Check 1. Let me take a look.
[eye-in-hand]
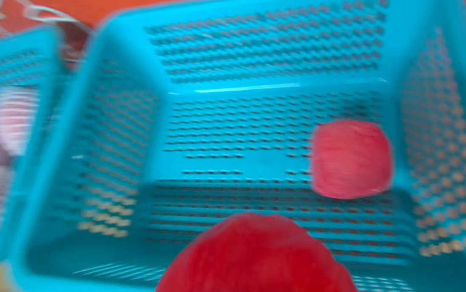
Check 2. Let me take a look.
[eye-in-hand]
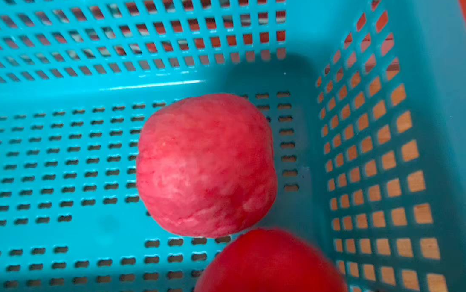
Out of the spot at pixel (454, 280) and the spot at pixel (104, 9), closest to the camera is the spot at pixel (454, 280).
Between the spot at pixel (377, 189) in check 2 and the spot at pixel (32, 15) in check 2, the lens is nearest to the spot at pixel (377, 189) in check 2.
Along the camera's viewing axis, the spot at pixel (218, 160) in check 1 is 337 mm out.
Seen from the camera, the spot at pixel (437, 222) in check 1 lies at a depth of 209 mm.
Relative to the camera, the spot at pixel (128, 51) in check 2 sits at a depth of 197 mm.
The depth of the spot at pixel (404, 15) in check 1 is 254 mm.
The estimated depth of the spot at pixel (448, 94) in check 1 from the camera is 203 mm.
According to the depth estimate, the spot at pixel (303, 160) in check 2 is 189 mm from the camera.
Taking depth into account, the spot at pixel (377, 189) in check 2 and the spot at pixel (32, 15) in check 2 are 208 mm apart.
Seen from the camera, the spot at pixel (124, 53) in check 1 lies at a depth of 345 mm.
